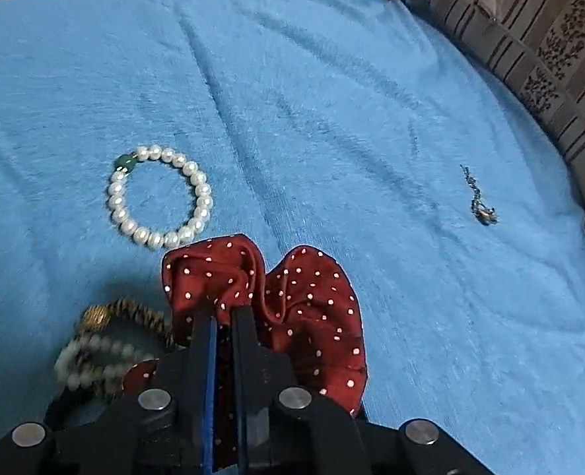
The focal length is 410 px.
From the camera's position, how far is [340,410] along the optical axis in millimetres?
74

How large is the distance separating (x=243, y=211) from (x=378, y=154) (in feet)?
0.44

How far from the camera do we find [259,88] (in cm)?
31.8

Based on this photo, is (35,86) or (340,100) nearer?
(35,86)

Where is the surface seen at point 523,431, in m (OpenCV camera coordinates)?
(0.179, 0.145, 0.244)

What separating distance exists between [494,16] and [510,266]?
1.217 feet

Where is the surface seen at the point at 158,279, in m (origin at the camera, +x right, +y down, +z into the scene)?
(-0.072, 0.023, 0.212)

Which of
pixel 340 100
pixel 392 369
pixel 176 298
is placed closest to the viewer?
pixel 176 298

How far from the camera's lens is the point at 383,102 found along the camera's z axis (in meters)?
0.37

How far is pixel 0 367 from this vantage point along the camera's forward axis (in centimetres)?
15.3

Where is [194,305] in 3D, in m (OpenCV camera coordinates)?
(-0.029, 0.020, 0.118)

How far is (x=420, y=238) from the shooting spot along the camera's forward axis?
29.9 centimetres

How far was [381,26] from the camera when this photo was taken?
0.48 metres

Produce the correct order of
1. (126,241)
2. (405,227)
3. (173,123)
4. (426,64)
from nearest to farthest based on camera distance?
(126,241), (173,123), (405,227), (426,64)

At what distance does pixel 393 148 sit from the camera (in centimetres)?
33.8

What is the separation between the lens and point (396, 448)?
69 millimetres

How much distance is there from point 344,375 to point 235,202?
0.17 m

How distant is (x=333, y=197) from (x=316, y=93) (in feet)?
0.37

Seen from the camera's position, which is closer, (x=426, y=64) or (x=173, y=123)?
(x=173, y=123)

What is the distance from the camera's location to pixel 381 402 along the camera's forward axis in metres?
0.22

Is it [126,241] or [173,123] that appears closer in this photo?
[126,241]

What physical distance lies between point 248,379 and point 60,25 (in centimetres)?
35.7

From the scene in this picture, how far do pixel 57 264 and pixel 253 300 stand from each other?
129 mm
